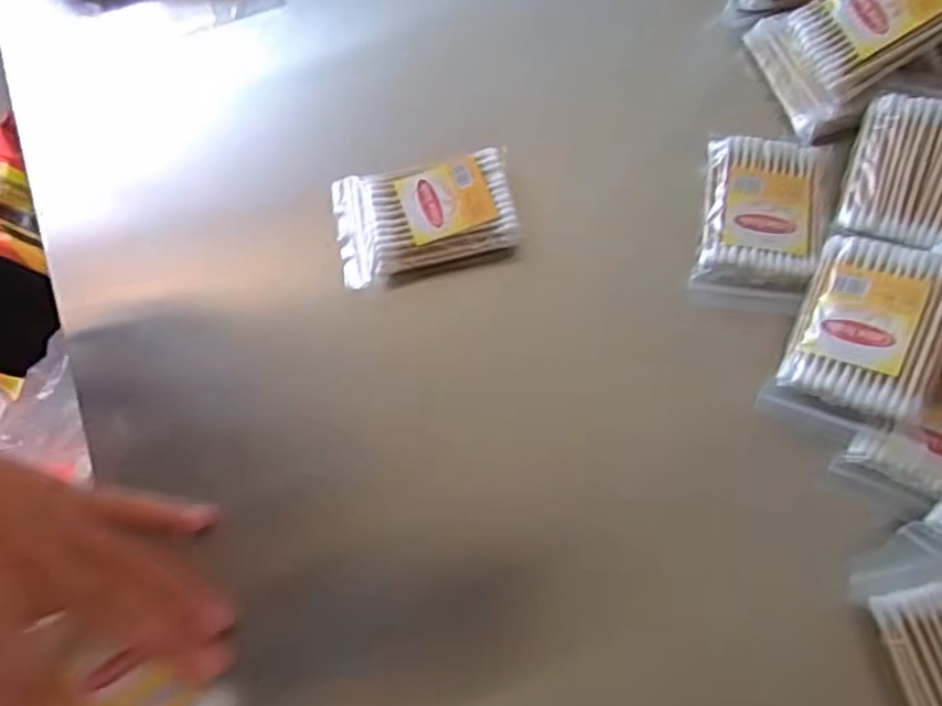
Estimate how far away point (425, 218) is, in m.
0.337
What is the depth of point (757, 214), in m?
0.329
